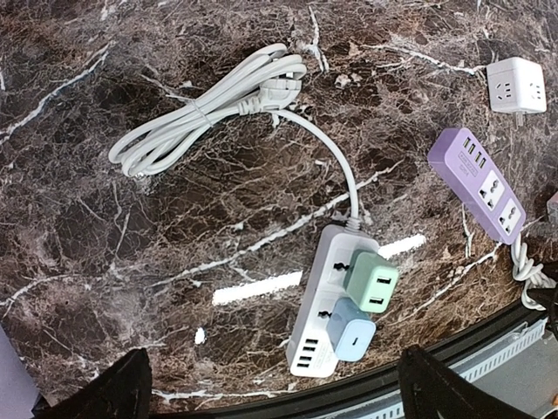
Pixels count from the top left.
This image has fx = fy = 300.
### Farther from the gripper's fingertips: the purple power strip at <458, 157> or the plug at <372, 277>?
the purple power strip

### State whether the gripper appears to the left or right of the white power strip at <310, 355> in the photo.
left

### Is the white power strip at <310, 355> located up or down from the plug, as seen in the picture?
down

